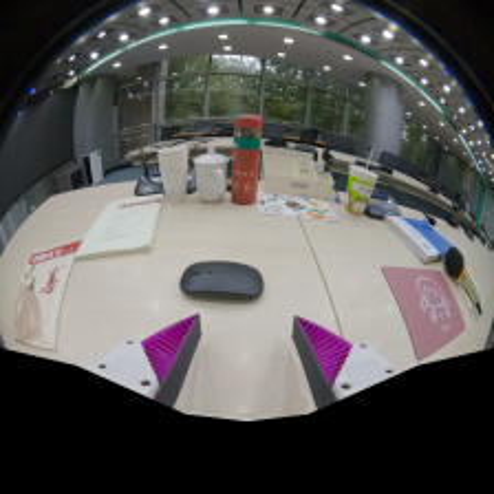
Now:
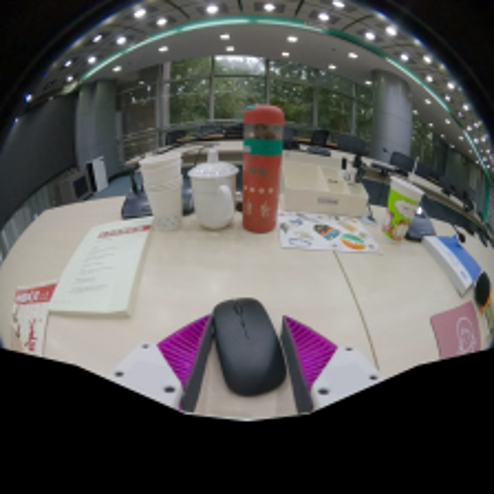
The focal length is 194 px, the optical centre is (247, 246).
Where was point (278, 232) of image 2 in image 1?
[257, 205]
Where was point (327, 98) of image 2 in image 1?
[321, 97]
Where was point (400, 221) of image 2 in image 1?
[357, 199]
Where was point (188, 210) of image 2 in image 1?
[190, 190]
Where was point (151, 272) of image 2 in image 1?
[164, 227]
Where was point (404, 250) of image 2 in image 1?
[364, 223]
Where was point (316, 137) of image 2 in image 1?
[306, 136]
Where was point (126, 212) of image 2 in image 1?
[139, 191]
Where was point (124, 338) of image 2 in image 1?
[146, 264]
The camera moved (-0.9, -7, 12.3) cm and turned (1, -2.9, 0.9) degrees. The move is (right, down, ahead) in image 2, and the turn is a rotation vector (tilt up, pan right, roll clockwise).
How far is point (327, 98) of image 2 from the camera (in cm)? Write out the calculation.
Match in image 1: (321, 97)
Lens distortion: too large to triangulate
Depth by eye ≈ 373.0 cm
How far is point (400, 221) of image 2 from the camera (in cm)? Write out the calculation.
Match in image 1: (357, 199)
Lens distortion: too large to triangulate
Depth by eye ≈ 30.6 cm
